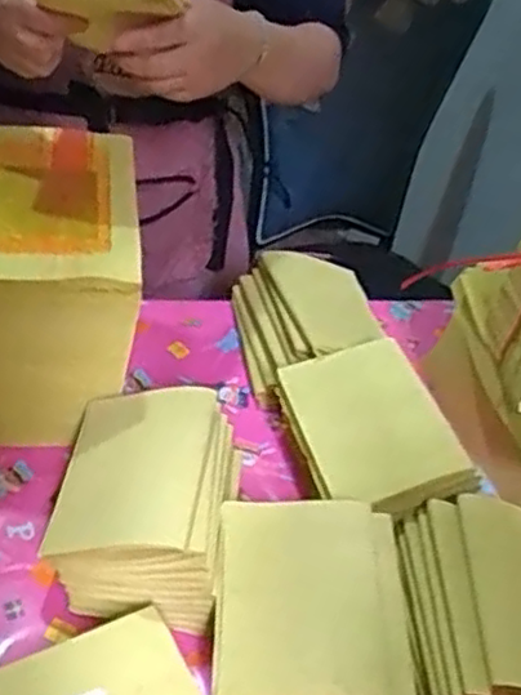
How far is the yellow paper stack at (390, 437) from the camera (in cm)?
74.2
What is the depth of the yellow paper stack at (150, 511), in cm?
67.1
